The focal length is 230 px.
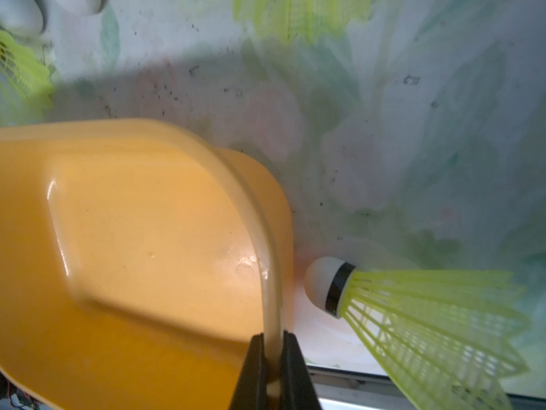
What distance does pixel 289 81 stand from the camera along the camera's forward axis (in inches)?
4.76

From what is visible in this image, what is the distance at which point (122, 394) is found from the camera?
0.150 metres

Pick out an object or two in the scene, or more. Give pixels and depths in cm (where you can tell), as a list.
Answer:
- shuttlecock [417,312]
- storage box [114,231]: 18.0 cm

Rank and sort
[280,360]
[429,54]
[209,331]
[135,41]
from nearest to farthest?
[280,360], [429,54], [135,41], [209,331]

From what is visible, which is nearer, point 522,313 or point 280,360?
point 280,360

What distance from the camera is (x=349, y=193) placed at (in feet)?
0.404

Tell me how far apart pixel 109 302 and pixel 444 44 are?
283 millimetres

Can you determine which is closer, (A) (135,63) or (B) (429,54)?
(B) (429,54)

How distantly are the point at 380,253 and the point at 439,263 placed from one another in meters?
0.027

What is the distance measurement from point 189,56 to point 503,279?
19.5 cm

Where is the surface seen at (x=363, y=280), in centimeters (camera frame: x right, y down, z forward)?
(5.0, 3.9, 12.9)

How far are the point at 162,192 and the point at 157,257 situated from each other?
0.050 m

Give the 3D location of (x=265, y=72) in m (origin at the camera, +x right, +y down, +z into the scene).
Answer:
(-0.004, -0.065, 0.124)

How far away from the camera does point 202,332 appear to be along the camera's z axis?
0.171m

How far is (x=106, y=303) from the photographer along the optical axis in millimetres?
204

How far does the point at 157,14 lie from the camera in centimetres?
13.6

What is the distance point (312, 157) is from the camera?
0.125 m

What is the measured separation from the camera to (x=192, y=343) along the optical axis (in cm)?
17.3
